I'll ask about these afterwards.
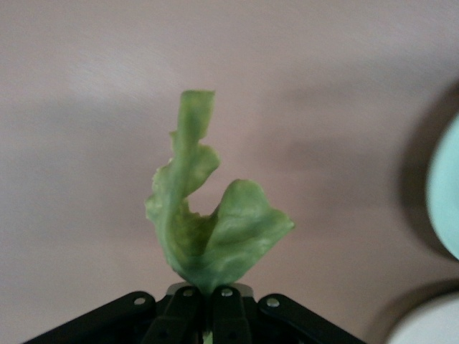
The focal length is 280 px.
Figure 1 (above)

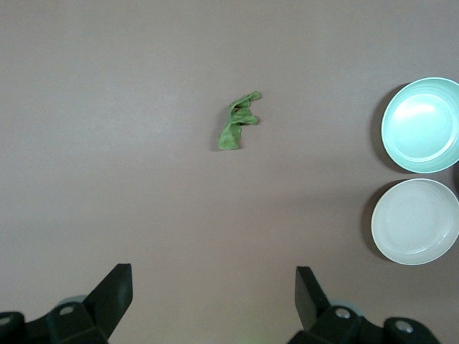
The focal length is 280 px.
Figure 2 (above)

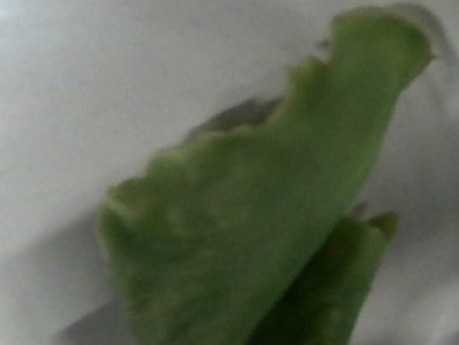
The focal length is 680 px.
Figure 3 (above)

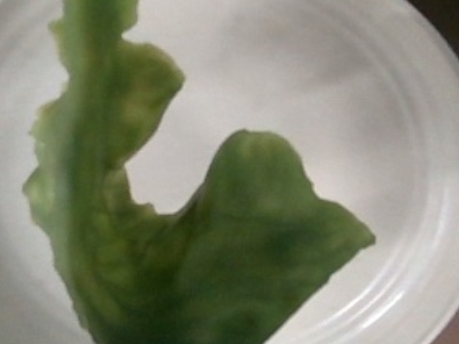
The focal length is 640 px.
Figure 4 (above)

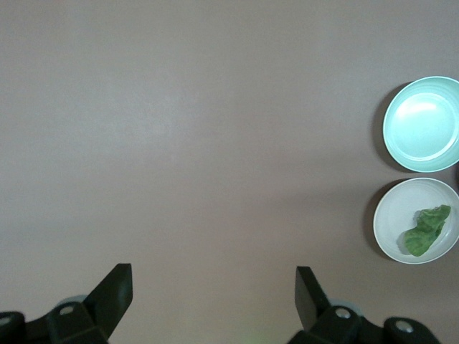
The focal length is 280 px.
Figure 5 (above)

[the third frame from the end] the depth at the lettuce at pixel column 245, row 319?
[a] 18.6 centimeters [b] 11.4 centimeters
b
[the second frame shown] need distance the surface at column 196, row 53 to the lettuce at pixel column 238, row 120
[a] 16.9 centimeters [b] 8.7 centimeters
a
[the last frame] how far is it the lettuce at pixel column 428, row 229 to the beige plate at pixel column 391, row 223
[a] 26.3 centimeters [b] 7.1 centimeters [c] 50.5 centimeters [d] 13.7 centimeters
b
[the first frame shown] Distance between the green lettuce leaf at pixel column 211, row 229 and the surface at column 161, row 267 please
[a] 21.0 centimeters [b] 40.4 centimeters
a
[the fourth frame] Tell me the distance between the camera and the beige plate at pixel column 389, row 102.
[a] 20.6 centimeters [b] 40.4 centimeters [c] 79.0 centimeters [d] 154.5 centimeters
a
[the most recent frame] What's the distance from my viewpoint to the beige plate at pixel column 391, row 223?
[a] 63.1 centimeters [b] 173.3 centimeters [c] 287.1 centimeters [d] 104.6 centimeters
a
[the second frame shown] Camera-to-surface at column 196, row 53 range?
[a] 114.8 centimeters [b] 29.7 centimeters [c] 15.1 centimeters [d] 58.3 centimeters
d
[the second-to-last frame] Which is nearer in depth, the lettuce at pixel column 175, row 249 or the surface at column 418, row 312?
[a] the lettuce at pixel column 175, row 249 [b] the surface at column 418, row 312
a
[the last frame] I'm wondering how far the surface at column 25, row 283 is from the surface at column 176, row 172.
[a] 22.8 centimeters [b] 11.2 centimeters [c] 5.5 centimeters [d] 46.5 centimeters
d
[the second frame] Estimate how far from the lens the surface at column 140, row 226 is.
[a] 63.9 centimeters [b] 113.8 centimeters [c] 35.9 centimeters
a
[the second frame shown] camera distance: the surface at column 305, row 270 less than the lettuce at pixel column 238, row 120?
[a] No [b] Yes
b
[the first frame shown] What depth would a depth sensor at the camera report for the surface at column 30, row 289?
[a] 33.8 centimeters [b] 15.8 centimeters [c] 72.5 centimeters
a
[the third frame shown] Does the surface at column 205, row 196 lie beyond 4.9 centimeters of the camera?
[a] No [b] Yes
b
